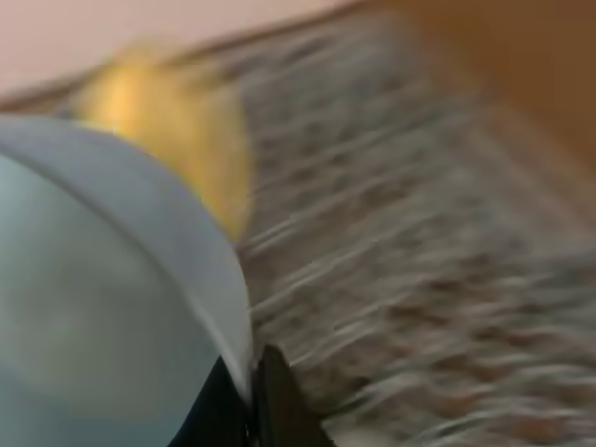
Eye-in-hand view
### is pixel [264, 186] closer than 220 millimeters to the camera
No

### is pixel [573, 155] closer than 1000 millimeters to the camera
Yes

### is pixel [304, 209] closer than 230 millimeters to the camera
No

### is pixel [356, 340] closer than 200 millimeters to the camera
No

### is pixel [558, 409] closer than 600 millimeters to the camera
Yes

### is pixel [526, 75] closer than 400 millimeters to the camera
No

